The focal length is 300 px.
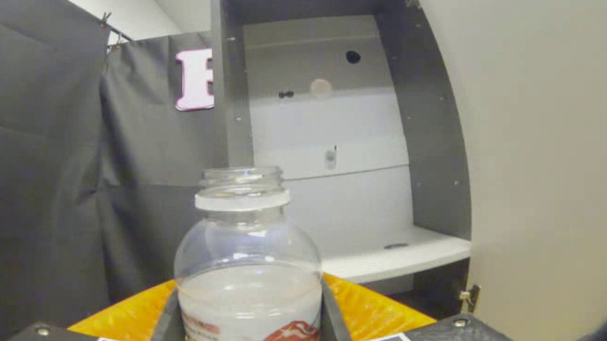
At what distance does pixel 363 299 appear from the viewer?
11.7 centimetres

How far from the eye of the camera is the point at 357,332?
97 mm

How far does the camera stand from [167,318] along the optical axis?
0.096 metres

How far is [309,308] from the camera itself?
0.336 feet

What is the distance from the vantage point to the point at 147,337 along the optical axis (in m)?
0.083

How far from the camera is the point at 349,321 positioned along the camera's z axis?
0.347 feet
